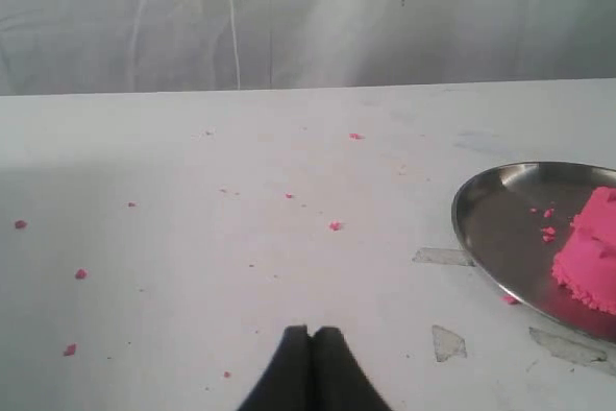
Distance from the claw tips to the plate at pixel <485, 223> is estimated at 340 mm.
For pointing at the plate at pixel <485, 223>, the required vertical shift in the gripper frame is down.
